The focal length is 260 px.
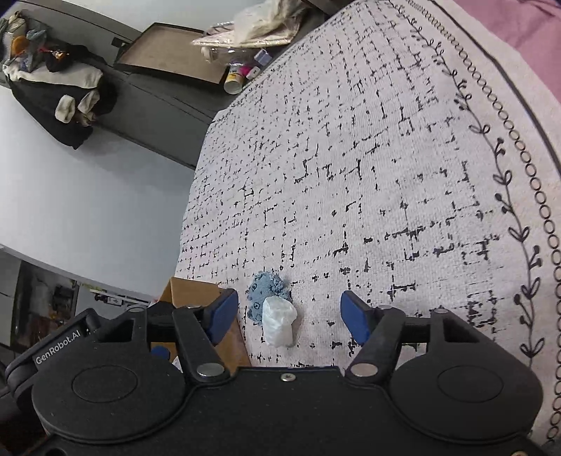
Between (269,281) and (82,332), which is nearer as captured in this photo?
(82,332)

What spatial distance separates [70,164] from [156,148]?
599mm

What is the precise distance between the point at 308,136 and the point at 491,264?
0.881 ft

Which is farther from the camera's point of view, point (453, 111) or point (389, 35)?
point (389, 35)

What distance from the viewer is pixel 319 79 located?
1.185 feet

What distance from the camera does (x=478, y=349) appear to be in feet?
0.177

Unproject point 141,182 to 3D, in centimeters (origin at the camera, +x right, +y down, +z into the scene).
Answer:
(-90.6, -30.7, 141.9)

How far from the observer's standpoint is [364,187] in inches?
9.17

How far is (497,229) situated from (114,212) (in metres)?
1.601

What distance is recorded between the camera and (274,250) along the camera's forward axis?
1.048ft

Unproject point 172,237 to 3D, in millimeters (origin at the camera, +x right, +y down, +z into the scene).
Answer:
(-709, 37, 1499)

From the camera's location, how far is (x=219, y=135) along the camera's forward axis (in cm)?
62.0

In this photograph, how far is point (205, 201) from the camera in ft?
1.783

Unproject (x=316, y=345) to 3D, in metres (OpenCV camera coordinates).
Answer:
(0.026, 0.104, 0.223)

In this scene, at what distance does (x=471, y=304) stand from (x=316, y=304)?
13.9cm

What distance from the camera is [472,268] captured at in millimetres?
145

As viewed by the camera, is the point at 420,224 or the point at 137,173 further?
the point at 137,173

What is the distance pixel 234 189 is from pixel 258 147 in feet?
0.283

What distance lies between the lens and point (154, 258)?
4.545 feet

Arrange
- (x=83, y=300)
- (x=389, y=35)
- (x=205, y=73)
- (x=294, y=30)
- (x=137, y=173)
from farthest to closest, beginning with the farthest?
(x=83, y=300), (x=137, y=173), (x=205, y=73), (x=294, y=30), (x=389, y=35)

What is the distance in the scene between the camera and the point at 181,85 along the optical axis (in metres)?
0.716

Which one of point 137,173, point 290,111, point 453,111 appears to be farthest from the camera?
point 137,173

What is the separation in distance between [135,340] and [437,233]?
0.192 metres
